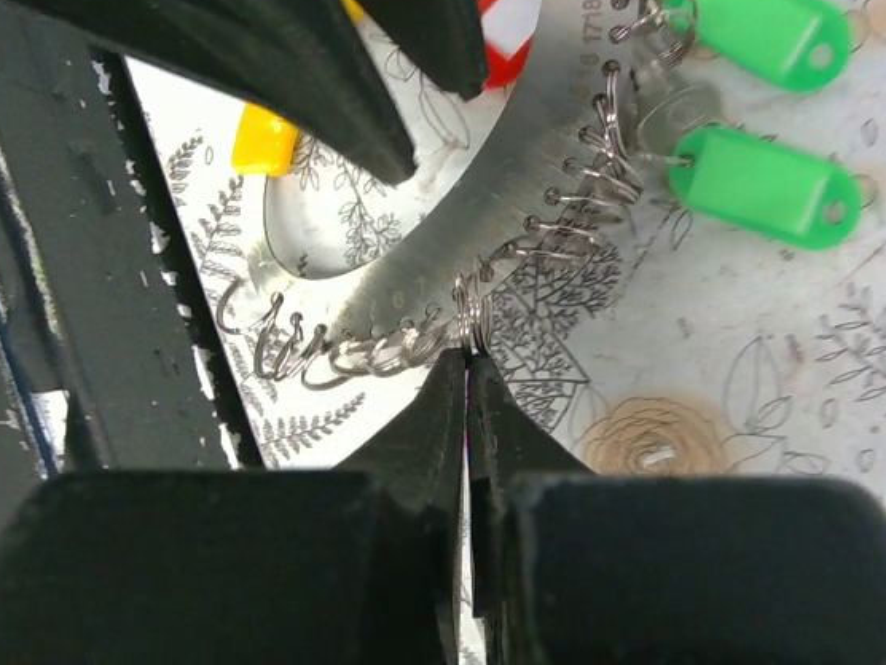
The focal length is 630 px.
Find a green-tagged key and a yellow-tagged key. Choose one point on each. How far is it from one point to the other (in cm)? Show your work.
Green-tagged key: at (768, 187), depth ≈ 15.2 cm
Yellow-tagged key: at (265, 137), depth ≈ 17.0 cm
Offset in the image plane ≈ 13.0 cm
Depth offset = 17.0 - 15.2 = 1.8 cm
Total distance = sqrt(offset in the image plane^2 + depth offset^2) = sqrt(13.0^2 + 1.8^2) = 13.1 cm
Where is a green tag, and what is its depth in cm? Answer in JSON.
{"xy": [768, 23], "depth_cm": 14.9}
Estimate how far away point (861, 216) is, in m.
0.15
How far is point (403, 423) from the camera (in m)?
0.10
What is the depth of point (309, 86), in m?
0.10
